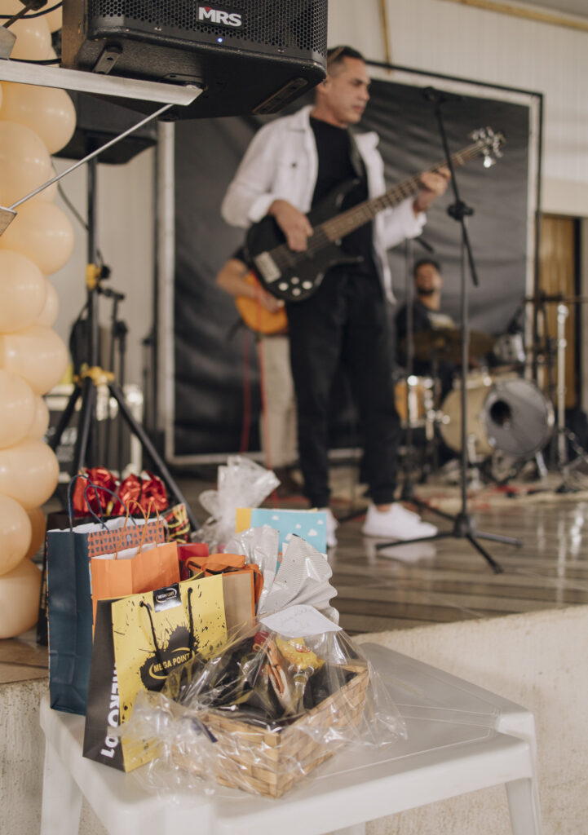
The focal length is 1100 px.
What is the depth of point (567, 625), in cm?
275.8
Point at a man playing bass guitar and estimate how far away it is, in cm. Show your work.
Pixel: (345, 287)
Endpoints: (329, 54), (369, 534)
Size in the image = sqrt((369 - 329)^2 + (534 - 54)^2) = 482 px
Real size ≈ 164.5 cm
Depth = focal length * real size / size in the image = 1100 * 164.5 / 482 = 375.4 cm
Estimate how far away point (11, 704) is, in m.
2.264
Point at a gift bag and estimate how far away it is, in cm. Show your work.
Pixel: (79, 598)
Endpoints: (53, 707), (99, 519)
Size in the image = sqrt((99 - 53)^2 + (707 - 519)^2) = 194 px
Real size ≈ 37.1 cm
Depth = focal length * real size / size in the image = 1100 * 37.1 / 194 = 210.4 cm
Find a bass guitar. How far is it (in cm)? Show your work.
Pixel: (337, 225)
Endpoints: (256, 276), (502, 135)
Size in the image = sqrt((502 - 256)^2 + (276 - 135)^2) = 284 px
Real size ≈ 94.3 cm
Depth = focal length * real size / size in the image = 1100 * 94.3 / 284 = 365.2 cm
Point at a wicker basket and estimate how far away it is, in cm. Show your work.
Pixel: (283, 745)
Endpoints: (183, 767), (364, 704)
Size in the image = sqrt((364 - 183)^2 + (767 - 704)^2) = 192 px
Real size ≈ 31.8 cm
Depth = focal length * real size / size in the image = 1100 * 31.8 / 192 = 182.2 cm
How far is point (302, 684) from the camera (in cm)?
192.4
